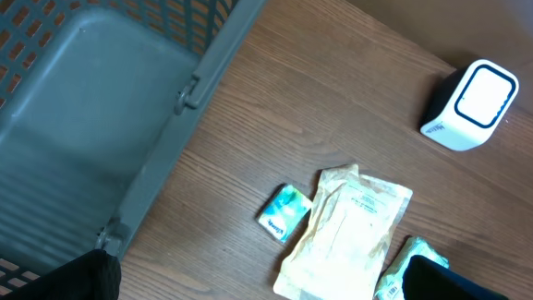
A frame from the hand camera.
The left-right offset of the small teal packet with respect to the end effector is 0.045 m right.
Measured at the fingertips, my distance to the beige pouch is 0.377 m.
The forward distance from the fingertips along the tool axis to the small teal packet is 0.296 m.
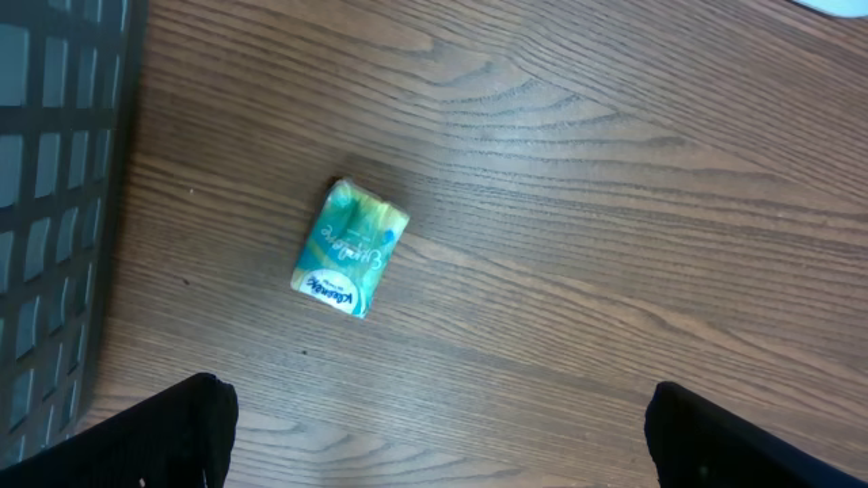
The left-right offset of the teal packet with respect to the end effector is 0.045 m left.
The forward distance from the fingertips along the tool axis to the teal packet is 0.171 m.
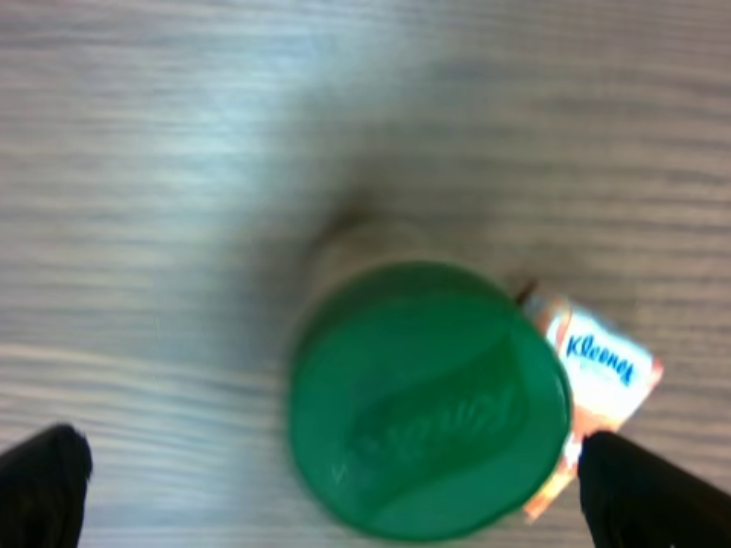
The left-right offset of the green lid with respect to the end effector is 0.019 m right.
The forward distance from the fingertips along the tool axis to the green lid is 0.012 m.
